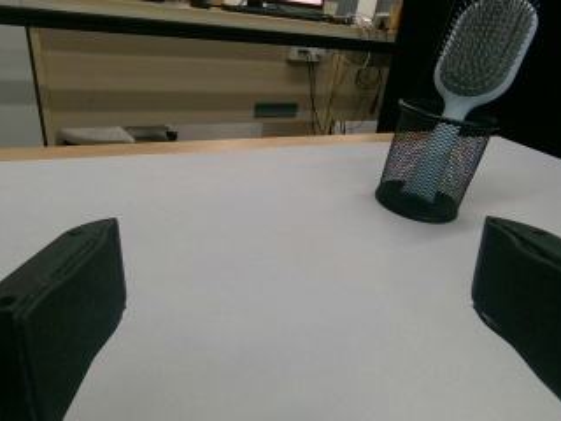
Q: What's the distance to pixel <51, 92> from the camera position (cm)?
A: It's 121.5 centimetres away.
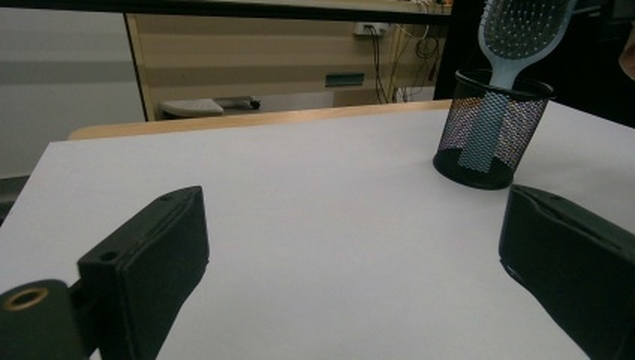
Q: What's the distance to pixel <44, 138> from the camera position (cm)?
A: It's 116.8 centimetres away.
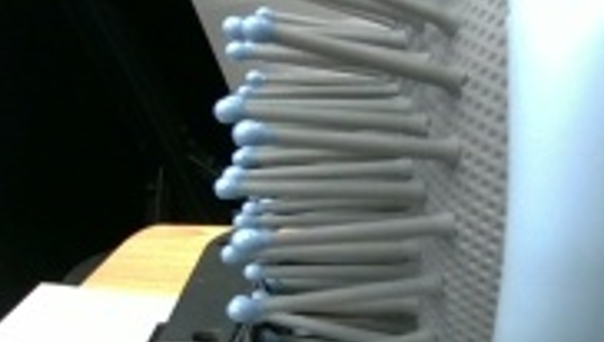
Q: What's the distance to pixel <250, 297> from the camera position (cm)?
A: It's 8.6 centimetres away.
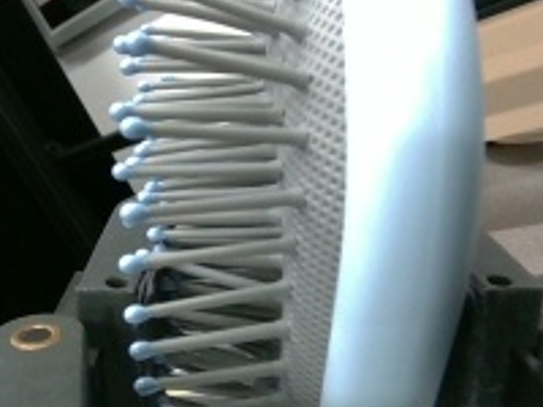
Q: What's the distance to pixel <305, 194> from the camera position (cm)?
A: It's 7.5 centimetres away.
